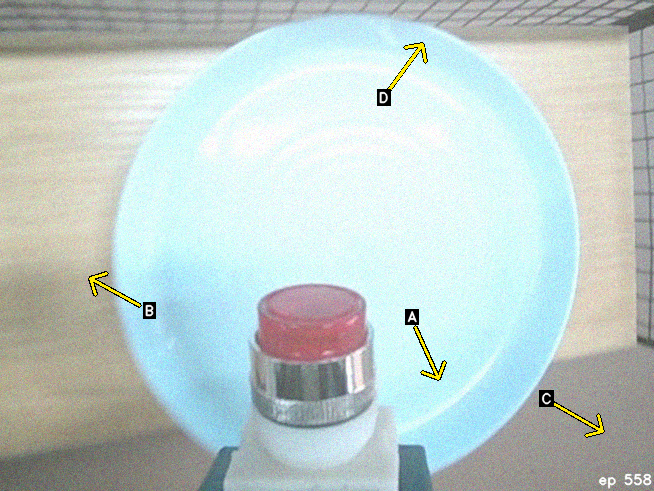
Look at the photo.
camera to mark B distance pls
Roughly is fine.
12 inches.

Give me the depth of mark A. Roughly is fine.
11 inches.

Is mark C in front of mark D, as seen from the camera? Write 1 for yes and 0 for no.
0

